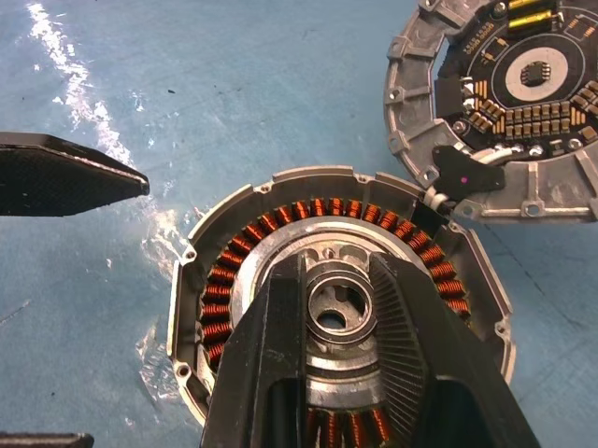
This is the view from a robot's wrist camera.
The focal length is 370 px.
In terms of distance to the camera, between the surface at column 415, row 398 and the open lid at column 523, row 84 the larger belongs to the open lid at column 523, row 84.
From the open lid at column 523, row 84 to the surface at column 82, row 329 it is 6.7 inches.
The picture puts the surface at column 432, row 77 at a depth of 5.0 inches.
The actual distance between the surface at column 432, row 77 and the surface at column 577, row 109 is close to 1.7 inches.
